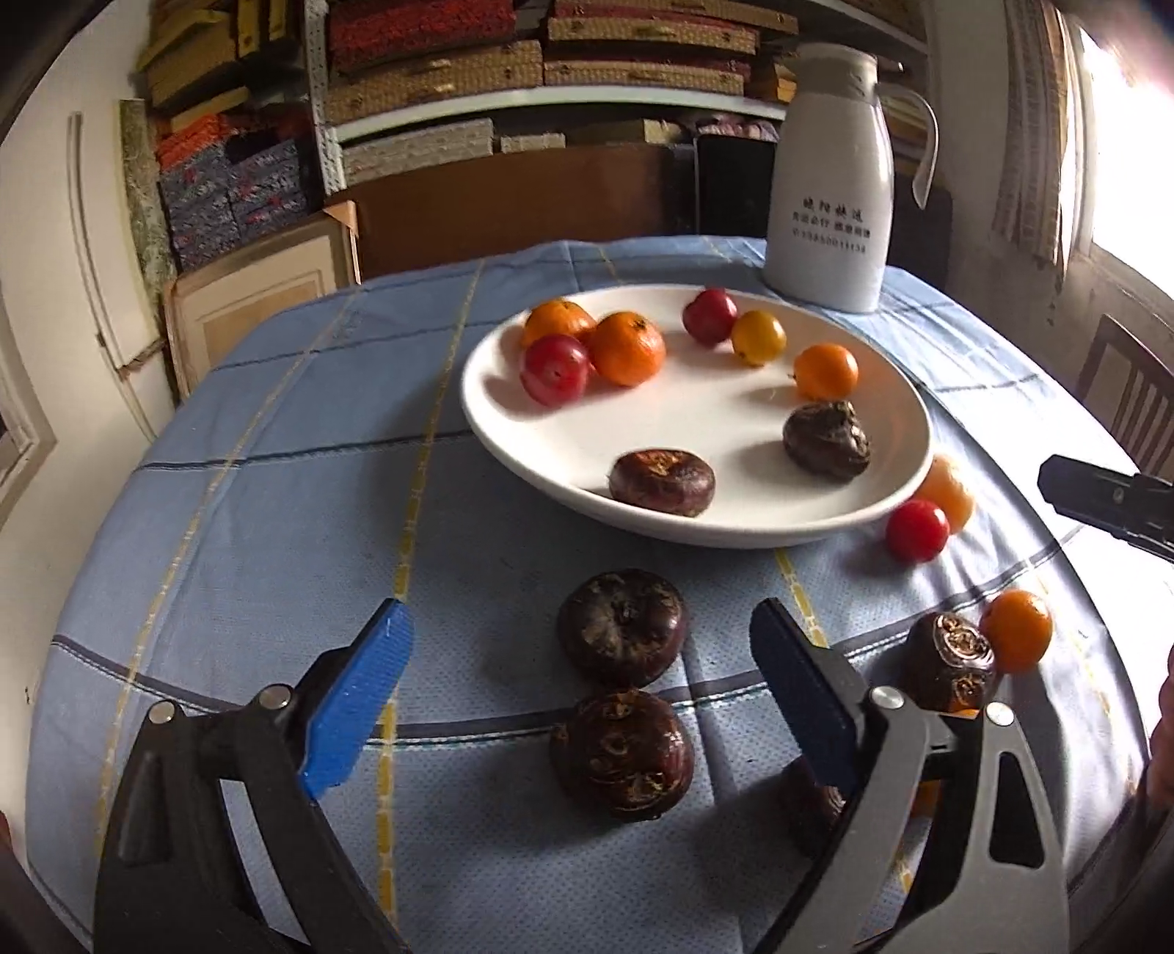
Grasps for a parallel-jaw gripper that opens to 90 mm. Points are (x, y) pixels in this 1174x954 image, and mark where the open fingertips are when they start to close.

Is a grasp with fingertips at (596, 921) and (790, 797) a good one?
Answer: No

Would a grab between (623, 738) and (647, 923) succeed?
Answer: No

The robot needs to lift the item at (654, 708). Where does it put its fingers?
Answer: [[515, 744], [724, 771]]

